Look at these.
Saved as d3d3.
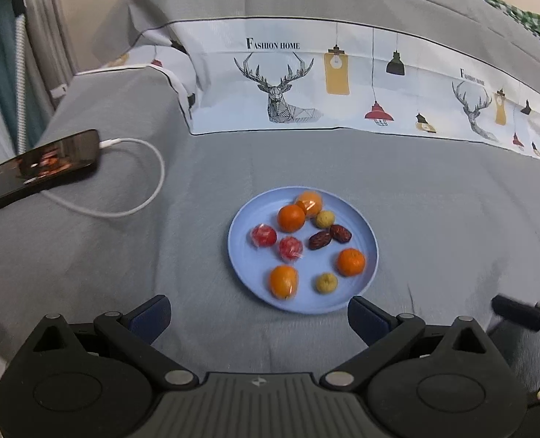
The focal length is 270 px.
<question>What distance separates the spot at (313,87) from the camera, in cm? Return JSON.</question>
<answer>{"result_cm": 59.1}</answer>
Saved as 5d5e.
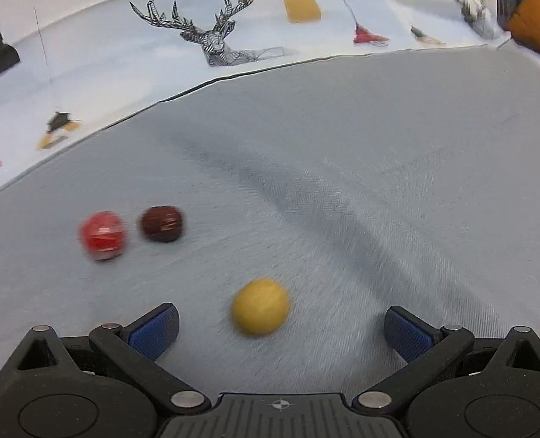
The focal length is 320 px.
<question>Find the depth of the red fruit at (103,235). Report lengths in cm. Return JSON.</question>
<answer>{"result_cm": 17.4}</answer>
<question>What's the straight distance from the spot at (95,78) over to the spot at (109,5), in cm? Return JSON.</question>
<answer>{"result_cm": 10.7}</answer>
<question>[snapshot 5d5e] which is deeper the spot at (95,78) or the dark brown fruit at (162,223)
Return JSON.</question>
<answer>{"result": "spot at (95,78)"}</answer>
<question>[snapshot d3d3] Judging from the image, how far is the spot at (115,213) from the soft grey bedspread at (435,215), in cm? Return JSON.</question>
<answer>{"result_cm": 47.0}</answer>
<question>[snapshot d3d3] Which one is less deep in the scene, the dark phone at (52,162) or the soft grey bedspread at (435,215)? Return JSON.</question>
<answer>{"result": "dark phone"}</answer>
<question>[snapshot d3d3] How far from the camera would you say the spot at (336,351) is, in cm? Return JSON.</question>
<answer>{"result_cm": 27.5}</answer>
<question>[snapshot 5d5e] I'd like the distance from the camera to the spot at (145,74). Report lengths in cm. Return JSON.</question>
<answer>{"result_cm": 35.2}</answer>
